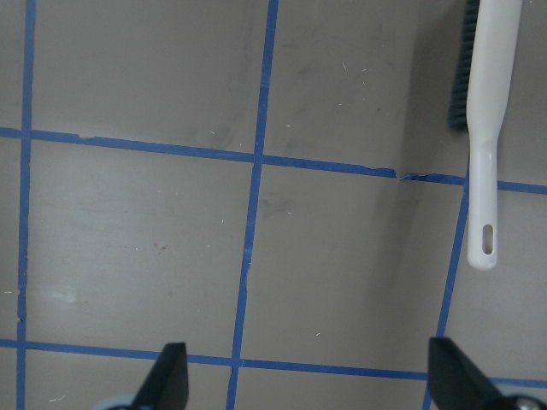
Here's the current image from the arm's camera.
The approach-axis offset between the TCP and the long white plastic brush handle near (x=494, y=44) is 227 mm.
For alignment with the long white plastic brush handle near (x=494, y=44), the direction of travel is right.
